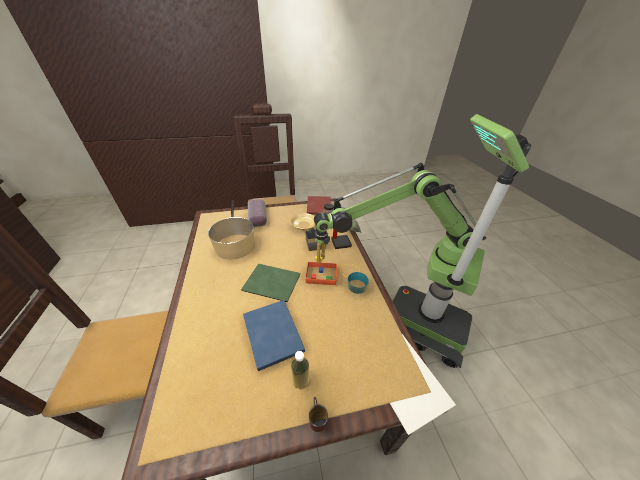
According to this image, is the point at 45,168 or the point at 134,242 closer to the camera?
the point at 134,242

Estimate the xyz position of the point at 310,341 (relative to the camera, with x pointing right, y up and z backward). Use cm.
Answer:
(-4.5, -48.3, -121.5)

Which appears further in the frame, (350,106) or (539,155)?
(539,155)

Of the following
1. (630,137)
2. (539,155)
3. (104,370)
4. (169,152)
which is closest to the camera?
(104,370)

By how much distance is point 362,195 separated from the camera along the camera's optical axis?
12.974 feet

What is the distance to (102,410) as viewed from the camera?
5.476 ft

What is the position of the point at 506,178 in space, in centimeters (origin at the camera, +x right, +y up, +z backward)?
(79.6, 26.3, -109.0)

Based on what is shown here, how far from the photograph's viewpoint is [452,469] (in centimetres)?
148.2

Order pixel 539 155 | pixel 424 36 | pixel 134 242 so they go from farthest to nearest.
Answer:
1. pixel 539 155
2. pixel 424 36
3. pixel 134 242

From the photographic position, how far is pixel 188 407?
992 millimetres

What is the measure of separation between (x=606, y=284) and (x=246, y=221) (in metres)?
3.613

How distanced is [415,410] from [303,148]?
3720 millimetres

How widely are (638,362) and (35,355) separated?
4651mm

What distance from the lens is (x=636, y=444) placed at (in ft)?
5.230

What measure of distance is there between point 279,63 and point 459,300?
3.474 m

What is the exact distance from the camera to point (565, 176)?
449.9 centimetres

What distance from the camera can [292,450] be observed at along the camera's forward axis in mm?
908

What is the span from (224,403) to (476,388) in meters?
1.755

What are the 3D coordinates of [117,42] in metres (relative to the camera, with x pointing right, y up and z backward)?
(-1.702, 1.660, -2.147)

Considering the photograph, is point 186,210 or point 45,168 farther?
point 45,168

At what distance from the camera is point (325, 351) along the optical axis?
3.866 feet

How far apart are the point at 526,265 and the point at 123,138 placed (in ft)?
14.680

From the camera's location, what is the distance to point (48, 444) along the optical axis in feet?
5.013
